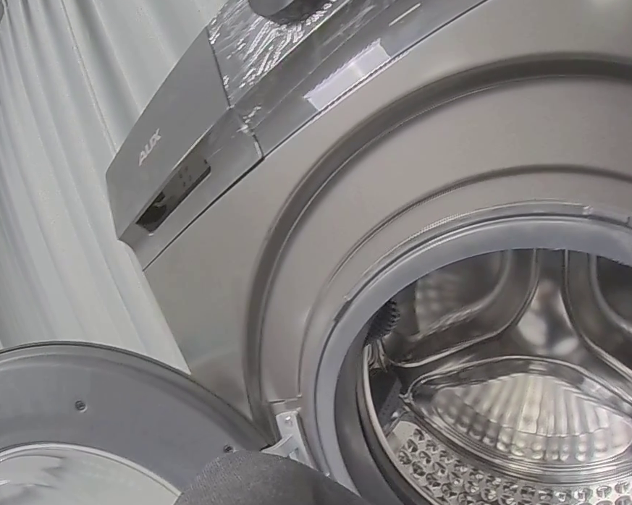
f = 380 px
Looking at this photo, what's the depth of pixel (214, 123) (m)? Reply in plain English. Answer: The camera is 0.26 meters from pixel (214, 123).
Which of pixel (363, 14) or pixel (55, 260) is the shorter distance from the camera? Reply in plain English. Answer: The closer one is pixel (363, 14).
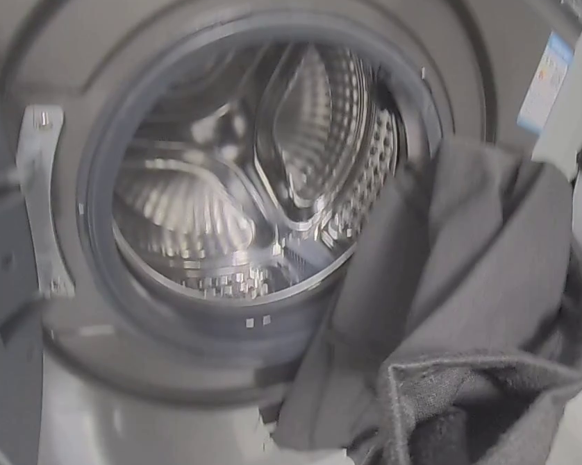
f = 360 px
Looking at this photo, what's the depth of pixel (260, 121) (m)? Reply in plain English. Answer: The camera is 0.54 meters from pixel (260, 121).
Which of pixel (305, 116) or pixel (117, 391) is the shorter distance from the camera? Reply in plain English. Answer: The closer one is pixel (117, 391).
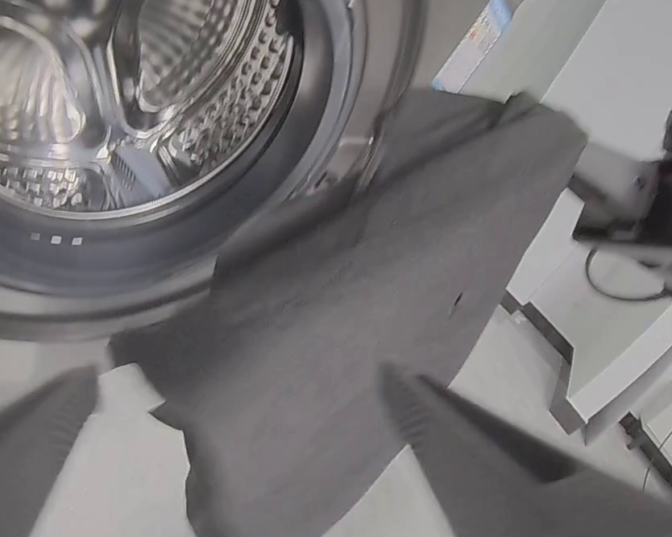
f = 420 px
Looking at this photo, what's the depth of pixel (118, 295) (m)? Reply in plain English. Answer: The camera is 0.35 meters from pixel (118, 295).
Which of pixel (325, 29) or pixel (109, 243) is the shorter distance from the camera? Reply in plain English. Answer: The closer one is pixel (325, 29).
